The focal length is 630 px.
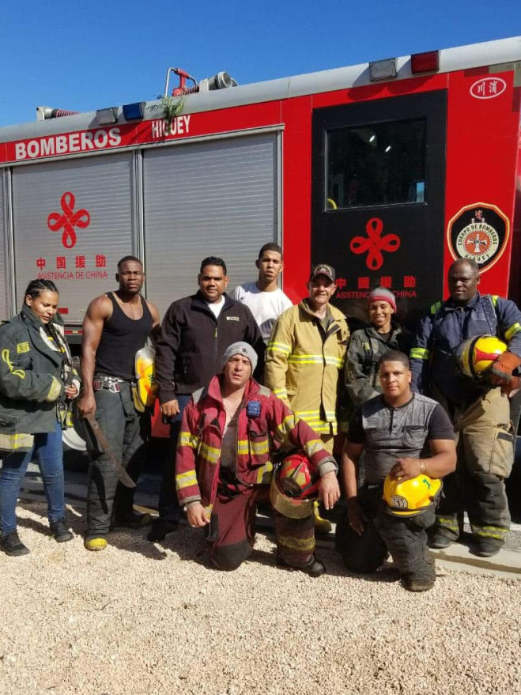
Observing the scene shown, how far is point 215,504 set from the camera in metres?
3.58

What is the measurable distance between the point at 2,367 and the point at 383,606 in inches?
94.4

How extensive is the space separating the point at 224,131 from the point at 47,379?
223 cm

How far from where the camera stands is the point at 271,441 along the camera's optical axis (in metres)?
3.65

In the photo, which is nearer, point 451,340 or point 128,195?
point 451,340

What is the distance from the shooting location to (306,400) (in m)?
3.84

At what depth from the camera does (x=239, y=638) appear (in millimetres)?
2747

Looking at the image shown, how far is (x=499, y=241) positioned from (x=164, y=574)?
2.73 metres

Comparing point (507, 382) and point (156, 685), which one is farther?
point (507, 382)

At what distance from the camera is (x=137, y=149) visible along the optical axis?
4997 millimetres

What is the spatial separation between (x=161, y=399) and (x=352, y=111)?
227cm

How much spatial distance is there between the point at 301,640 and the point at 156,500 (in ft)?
7.36

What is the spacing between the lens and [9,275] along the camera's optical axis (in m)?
5.68

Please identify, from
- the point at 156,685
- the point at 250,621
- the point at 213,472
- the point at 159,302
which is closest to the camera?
the point at 156,685

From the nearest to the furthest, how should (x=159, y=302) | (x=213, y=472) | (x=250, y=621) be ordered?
(x=250, y=621) < (x=213, y=472) < (x=159, y=302)

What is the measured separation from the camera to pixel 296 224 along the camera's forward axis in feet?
14.3

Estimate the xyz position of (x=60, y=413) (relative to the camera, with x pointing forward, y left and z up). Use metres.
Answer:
(3.91, 1.24, -0.41)

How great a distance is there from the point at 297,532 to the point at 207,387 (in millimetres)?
953

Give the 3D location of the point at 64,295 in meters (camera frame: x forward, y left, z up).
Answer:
(5.38, 1.68, 0.45)

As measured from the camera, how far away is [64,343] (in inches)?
158

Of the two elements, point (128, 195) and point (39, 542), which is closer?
point (39, 542)

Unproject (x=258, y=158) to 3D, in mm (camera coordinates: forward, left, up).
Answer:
(4511, 11, 1364)

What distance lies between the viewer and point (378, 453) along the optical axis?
3.38 m
